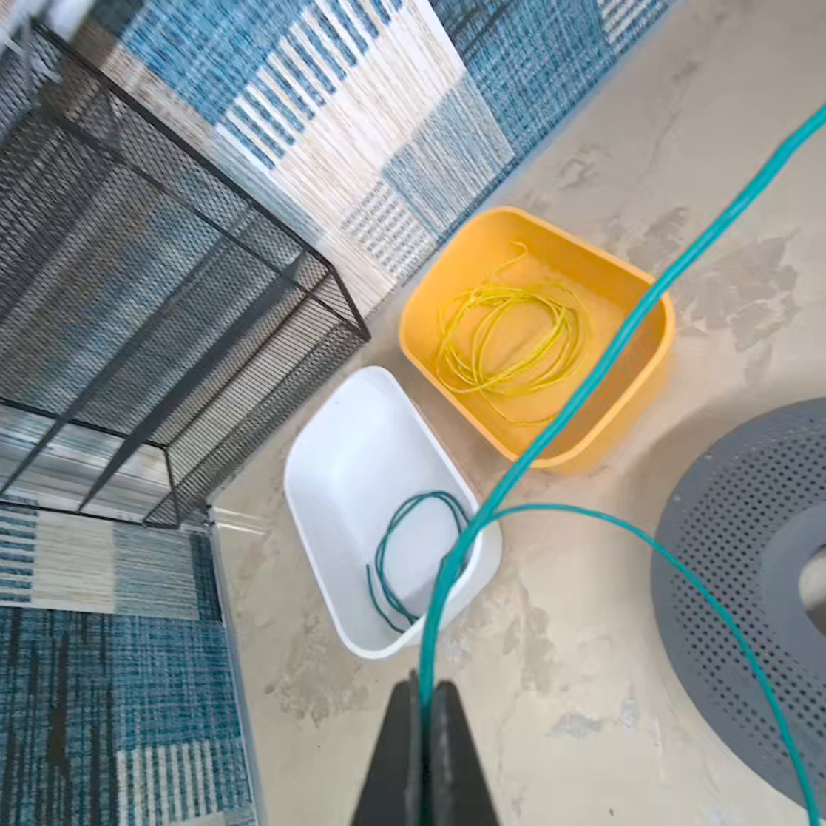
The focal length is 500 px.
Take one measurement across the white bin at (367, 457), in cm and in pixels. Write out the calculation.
True size ≈ 16.1 cm
Edges: (309, 560), (452, 463)
Size in pixels = √((452 − 309)² + (560 − 463)²) = 173 px
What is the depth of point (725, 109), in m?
0.447
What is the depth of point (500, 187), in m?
0.595
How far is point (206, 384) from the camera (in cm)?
60.8
